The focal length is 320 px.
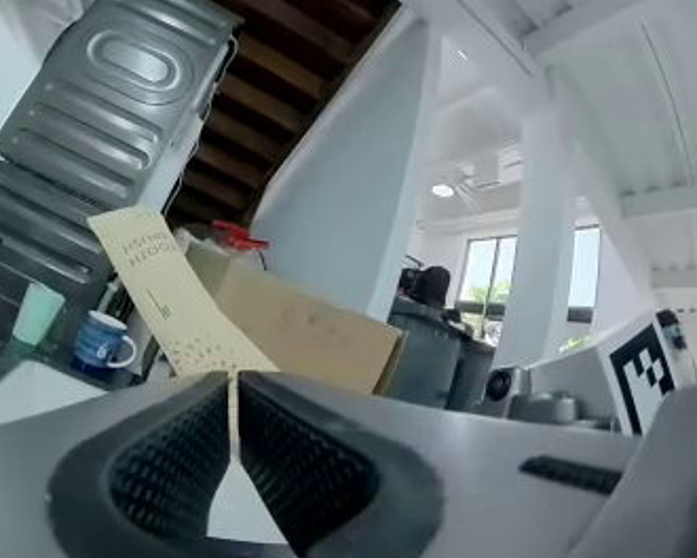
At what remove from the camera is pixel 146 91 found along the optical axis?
2.263 feet

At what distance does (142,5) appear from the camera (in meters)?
0.64

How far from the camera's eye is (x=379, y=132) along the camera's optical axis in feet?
4.83

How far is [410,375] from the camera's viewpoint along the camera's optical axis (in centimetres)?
141.3

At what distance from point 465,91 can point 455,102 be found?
5.30 inches

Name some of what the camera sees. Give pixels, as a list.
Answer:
- package [157,292]

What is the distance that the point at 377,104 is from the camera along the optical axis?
1580 mm

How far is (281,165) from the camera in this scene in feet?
7.04

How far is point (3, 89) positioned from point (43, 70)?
240.3cm

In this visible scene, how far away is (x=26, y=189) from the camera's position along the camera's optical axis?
20.40 inches

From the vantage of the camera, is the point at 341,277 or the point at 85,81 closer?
the point at 85,81

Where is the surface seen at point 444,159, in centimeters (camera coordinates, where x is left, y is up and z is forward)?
(-92.3, 105.1, 291.6)

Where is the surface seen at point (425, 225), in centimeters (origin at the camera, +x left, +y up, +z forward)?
(-91.3, 60.8, 386.7)

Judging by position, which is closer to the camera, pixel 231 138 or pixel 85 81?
pixel 85 81

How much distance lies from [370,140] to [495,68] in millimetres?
857

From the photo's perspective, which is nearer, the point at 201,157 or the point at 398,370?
the point at 398,370

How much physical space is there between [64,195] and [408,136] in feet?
4.18

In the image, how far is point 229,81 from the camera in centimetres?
161.2
